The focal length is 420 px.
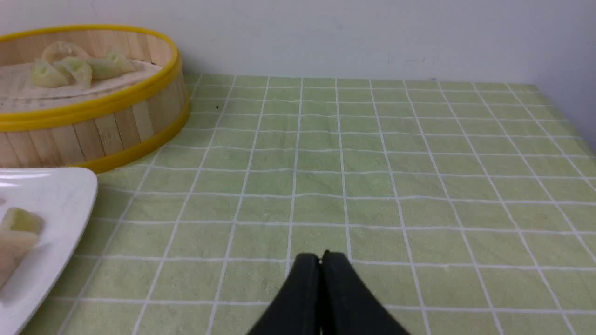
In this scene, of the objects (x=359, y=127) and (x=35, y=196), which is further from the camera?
(x=359, y=127)

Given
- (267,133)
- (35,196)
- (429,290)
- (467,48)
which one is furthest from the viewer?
(467,48)

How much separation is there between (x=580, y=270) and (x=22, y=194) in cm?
45.9

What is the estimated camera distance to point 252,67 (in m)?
0.602

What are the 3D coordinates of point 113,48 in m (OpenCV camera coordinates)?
(-0.259, -0.170, 0.567)

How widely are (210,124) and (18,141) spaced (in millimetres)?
187

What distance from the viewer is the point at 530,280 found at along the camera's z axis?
31.0 cm

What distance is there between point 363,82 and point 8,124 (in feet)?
1.365

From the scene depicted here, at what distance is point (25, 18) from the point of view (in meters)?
0.576

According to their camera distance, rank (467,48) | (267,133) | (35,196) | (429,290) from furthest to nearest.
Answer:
(467,48) > (267,133) > (35,196) > (429,290)

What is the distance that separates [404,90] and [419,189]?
0.222 metres

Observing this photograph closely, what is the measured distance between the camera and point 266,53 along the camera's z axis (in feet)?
1.928

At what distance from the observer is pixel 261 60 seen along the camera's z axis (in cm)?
59.4

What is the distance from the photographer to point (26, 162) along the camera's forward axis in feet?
1.259

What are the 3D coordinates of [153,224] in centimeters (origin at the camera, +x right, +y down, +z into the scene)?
(-12.8, 4.1, 35.3)

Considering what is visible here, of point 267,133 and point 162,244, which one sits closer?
point 162,244

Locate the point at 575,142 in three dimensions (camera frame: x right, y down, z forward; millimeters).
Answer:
(295, -36, 468)

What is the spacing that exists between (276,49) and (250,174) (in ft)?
0.799

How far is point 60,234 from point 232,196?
13.8 cm

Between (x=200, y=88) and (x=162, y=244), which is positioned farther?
(x=200, y=88)

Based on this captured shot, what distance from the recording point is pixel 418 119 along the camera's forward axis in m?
0.509

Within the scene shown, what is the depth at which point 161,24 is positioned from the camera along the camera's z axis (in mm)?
571

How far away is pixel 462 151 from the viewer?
451 mm
